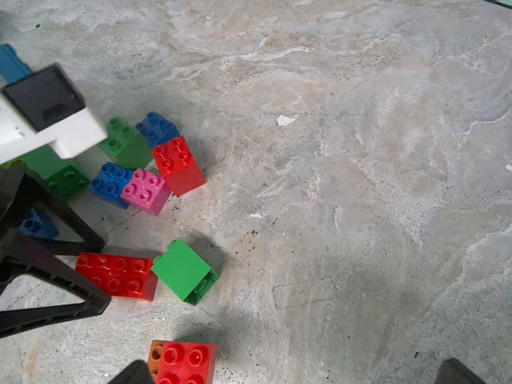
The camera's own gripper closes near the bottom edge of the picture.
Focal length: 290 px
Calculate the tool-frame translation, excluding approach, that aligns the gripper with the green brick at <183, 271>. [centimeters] You'd move 8.5 cm left and 5.7 cm down.
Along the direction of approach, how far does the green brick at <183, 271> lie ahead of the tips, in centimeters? The green brick at <183, 271> is 12.5 cm ahead.
